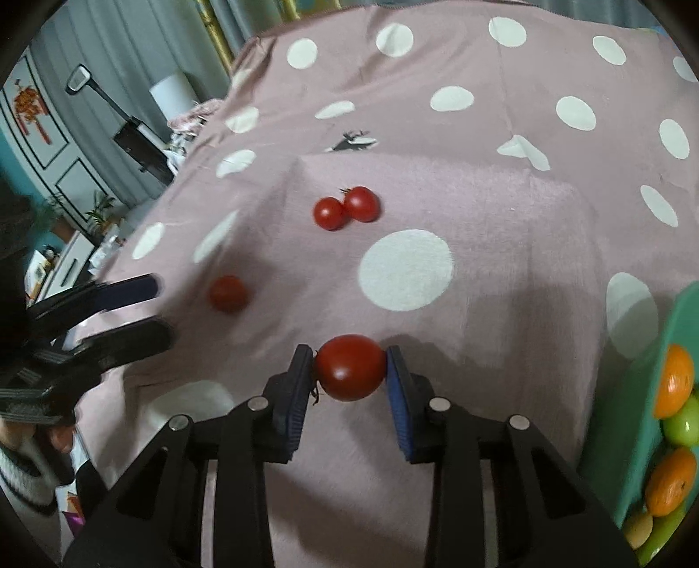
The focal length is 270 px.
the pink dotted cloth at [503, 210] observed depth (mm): 175
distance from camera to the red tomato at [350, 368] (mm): 102
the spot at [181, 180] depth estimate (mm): 405
